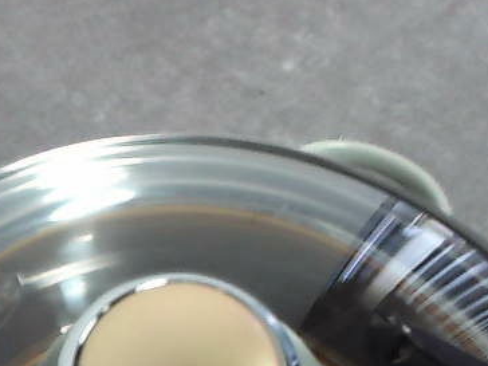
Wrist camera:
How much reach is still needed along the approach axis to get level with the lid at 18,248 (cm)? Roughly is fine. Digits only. 8
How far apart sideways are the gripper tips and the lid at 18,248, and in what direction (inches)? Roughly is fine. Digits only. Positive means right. -2
